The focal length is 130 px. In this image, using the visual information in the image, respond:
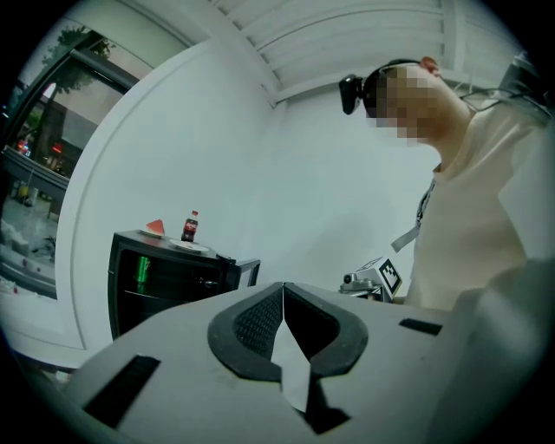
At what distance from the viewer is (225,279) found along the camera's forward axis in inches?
16.13

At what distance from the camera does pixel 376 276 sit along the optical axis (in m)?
0.181

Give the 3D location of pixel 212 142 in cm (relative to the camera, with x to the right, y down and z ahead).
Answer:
(-45.7, -52.9, 75.8)

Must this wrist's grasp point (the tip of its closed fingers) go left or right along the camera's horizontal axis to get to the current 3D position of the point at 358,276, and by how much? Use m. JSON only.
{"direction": "right", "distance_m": 0.144}

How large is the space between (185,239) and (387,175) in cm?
107.4

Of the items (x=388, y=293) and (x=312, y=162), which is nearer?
(x=388, y=293)

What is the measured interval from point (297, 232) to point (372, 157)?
2.118 ft

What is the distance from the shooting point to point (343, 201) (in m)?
0.663

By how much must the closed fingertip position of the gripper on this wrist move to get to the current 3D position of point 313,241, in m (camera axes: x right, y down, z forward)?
(0.173, 0.059, 0.569)

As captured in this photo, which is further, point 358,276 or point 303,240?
point 303,240

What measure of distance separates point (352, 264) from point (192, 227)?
0.763m

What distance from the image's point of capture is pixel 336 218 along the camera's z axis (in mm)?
657

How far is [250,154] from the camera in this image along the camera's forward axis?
3.436 feet

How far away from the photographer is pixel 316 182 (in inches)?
30.40

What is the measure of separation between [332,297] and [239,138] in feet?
3.861

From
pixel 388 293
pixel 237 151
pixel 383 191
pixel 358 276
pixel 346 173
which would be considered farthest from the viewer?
pixel 237 151

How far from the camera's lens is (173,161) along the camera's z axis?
576mm

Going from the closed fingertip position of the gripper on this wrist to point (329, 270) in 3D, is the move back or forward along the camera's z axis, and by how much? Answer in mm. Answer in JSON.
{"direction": "forward", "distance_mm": 487}

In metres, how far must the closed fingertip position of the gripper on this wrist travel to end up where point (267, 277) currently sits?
0.683

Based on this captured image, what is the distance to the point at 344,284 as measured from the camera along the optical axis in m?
0.234

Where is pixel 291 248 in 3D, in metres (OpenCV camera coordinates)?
(0.069, 0.157, 0.719)

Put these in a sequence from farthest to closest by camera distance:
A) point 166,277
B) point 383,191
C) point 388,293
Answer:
1. point 383,191
2. point 166,277
3. point 388,293

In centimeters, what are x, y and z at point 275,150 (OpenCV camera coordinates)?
(-3.5, -59.8, 104.2)

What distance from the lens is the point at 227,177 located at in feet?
2.922

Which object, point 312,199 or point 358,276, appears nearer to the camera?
point 358,276

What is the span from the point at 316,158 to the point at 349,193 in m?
0.350

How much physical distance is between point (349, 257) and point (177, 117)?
1.217 m
